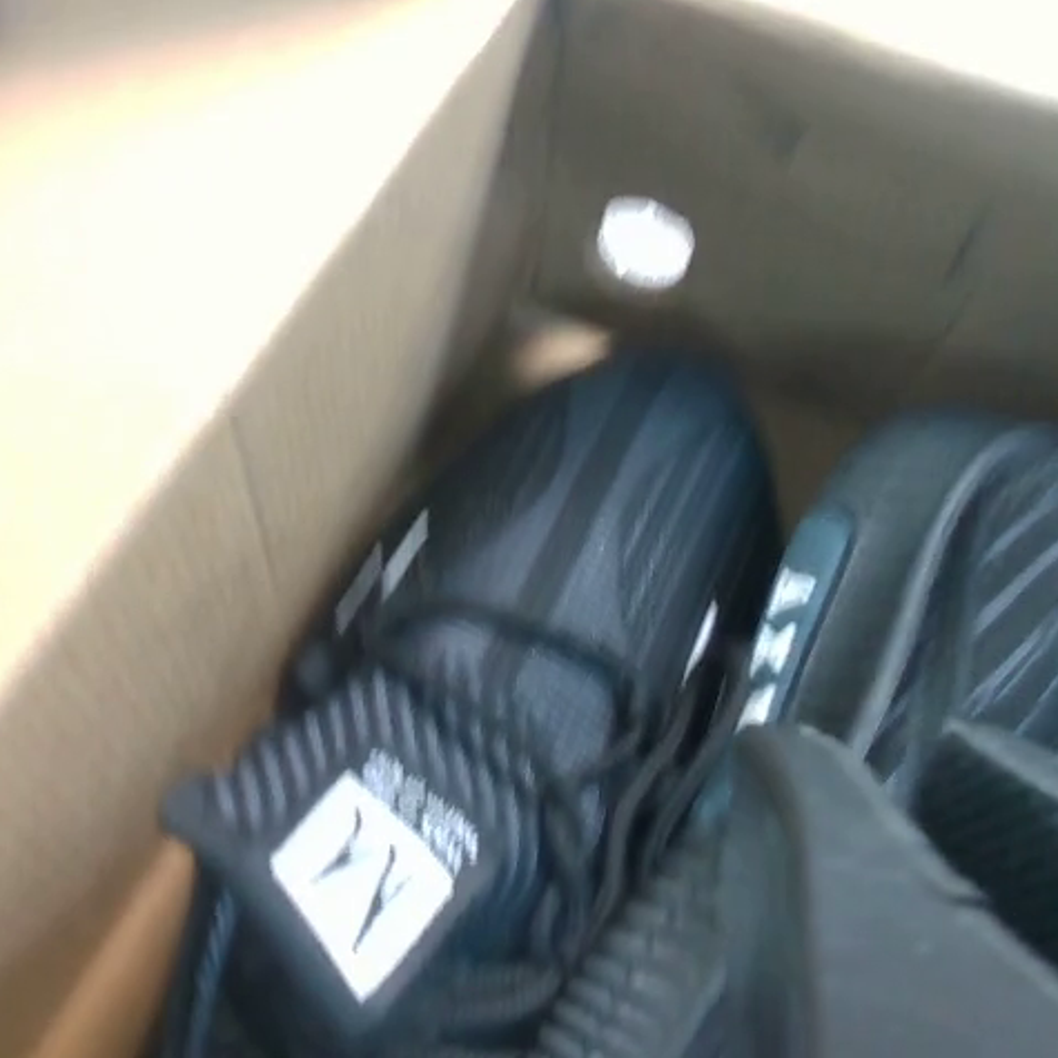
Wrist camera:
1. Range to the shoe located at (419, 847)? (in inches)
It's 8.7 inches away.
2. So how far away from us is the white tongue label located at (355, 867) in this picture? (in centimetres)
Approximately 21.5 centimetres.
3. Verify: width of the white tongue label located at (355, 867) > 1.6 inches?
nope
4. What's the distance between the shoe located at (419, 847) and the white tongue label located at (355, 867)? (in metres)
About 0.012 metres.
